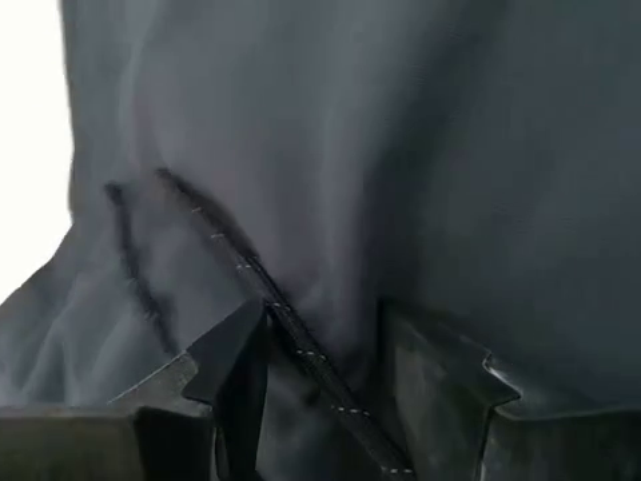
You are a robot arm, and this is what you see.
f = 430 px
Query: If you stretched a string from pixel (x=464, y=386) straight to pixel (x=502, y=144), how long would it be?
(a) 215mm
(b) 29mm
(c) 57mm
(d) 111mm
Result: (c)
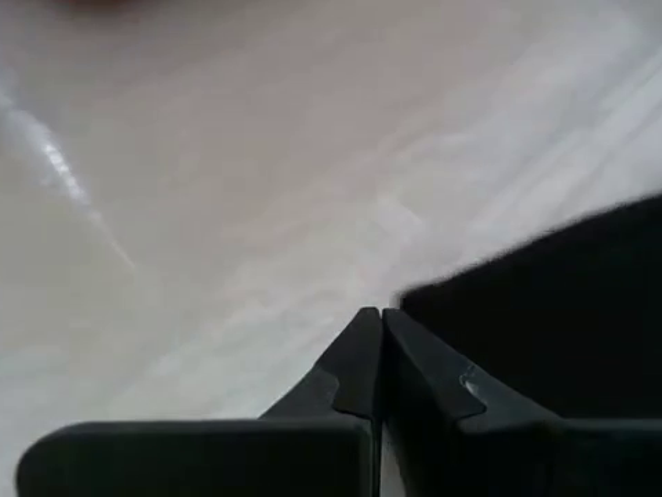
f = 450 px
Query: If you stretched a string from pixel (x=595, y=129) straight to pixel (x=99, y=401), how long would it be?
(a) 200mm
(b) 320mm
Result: (a)
